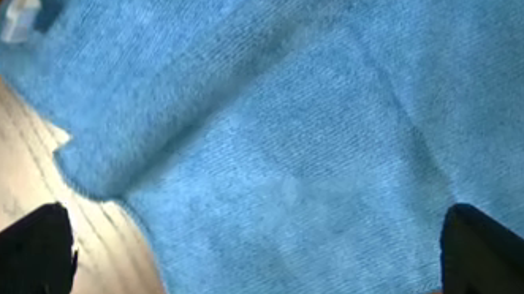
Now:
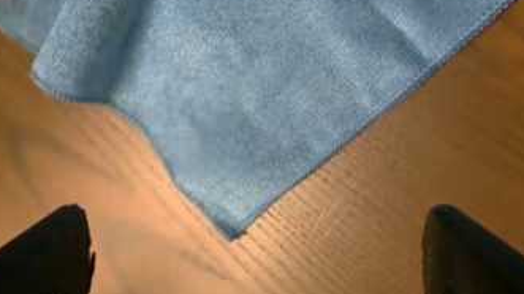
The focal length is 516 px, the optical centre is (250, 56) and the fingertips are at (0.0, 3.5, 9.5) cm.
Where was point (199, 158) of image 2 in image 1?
[213, 286]
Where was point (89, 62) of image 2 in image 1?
[131, 165]
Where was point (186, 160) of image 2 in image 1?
[194, 283]
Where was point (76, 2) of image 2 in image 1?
[146, 102]
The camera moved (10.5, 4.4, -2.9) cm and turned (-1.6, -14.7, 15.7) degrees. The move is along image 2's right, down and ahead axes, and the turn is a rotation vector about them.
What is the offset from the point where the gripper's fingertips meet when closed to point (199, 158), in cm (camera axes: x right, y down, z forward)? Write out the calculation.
In image 1: (213, 286)
Lens distortion: small
Corrected for the turn = (213, 286) rotated by (1.6, 14.7, -15.7) degrees = (408, 259)
Parallax in x = 408 - 199 = 209 px
Pixels from centre = 408 - 250 = 158 px
Depth = (focal length · move right - pixels from centre · move ahead) / parallax = (516 · 10.5 - 158 · (-2.9)) / 209 = (5418 - (-458.2)) / 209 = 5876.2 / 209 = 28.1 cm
Right of the camera = (x - centre x) · depth / focal length = (199 - 250) · 28.1 / 516 = -2.8 cm
Down from the camera = (y - centre y) · depth / focal length = (158 - 56) · 28.1 / 516 = 5.6 cm
From the fingertips = (right, down, depth) - fingertips = (-2.8, 5.6, 28.1) - (0.0, 3.5, 9.5) = (-2.8, 2.1, 18.6) cm
Between the fingers? no
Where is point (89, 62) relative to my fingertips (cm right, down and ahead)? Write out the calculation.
In image 1: (131, 165)
Lens distortion: small
Corrected for the turn = (131, 165) rotated by (1.6, 14.7, -15.7) degrees = (295, 158)
Parallax in x = 295 - 89 = 206 px
Pixels from centre = 295 - 250 = 45 px
Depth = (focal length · move right - pixels from centre · move ahead) / parallax = (516 · 10.5 - 45 · (-2.9)) / 206 = (5418 - (-130.5)) / 206 = 5548.5 / 206 = 26.9 cm
Right of the camera = (x - centre x) · depth / focal length = (89 - 250) · 26.9 / 516 = -8.4 cm
Down from the camera = (y - centre y) · depth / focal length = (62 - 56) · 26.9 / 516 = 0.3 cm
From the fingertips = (right, down, depth) - fingertips = (-8.4, 0.3, 26.9) - (0.0, 3.5, 9.5) = (-8.4, -3.2, 17.4) cm
Between the fingers? no
